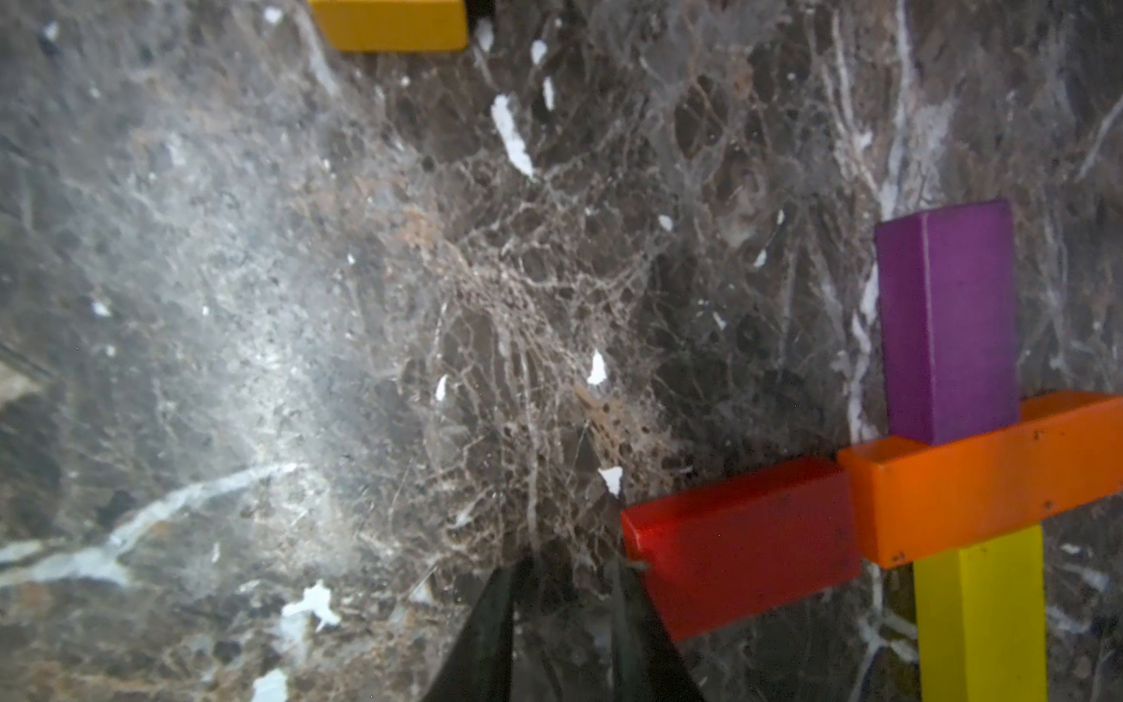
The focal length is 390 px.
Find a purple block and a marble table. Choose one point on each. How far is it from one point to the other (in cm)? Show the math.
Purple block: at (948, 323), depth: about 10.6 cm
Marble table: at (305, 305), depth: about 9.2 cm
Gap in the image plane: about 16.4 cm
Depth gap = 10.6 - 9.2 = 1.4 cm
Distance = sqrt(gap in the image plane^2 + depth gap^2) = sqrt(16.4^2 + 1.4^2) = 16.5 cm
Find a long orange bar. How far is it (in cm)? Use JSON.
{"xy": [984, 481], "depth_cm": 11.1}
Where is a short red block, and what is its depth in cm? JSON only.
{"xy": [738, 548], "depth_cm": 9.9}
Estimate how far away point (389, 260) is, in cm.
9.4
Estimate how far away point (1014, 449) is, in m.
0.113
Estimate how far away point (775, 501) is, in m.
0.100
